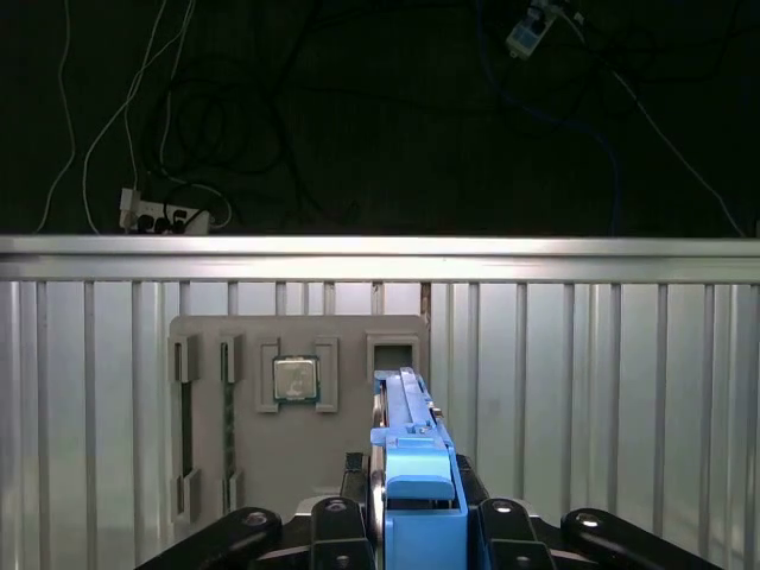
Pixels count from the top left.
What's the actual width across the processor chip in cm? 3.4
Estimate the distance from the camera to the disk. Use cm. 12.3
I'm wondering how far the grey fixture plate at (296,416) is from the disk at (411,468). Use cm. 27.4
